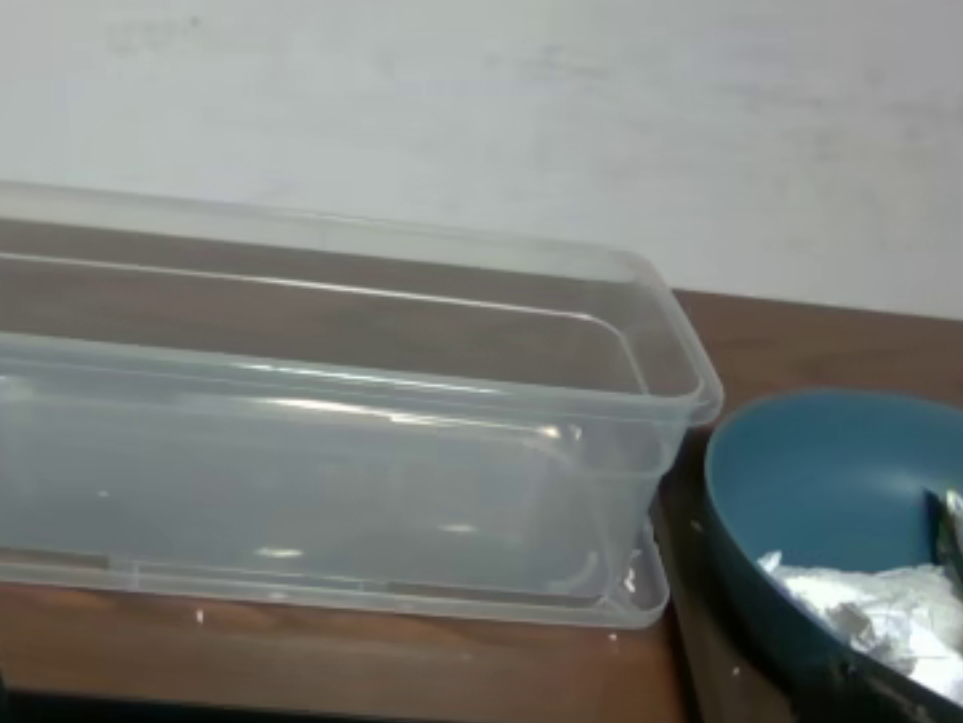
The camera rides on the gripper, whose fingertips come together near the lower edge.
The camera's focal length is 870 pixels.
What depth does the camera see the tub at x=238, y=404 at, in cm? 30.7 cm.
What depth does the camera see the tissue at, in cm? 30.5 cm.
What depth does the camera see the plate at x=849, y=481 at, in cm? 41.0 cm.
The gripper must shift which way to line up with the tissue, left or right? Right.
What lateral offset do the fingertips have to make up to be aligned with the tub, in cm? Left: 5.7 cm.
State the lateral offset of the plate with respect to the gripper tips. In cm, please. Right: 21.3 cm.
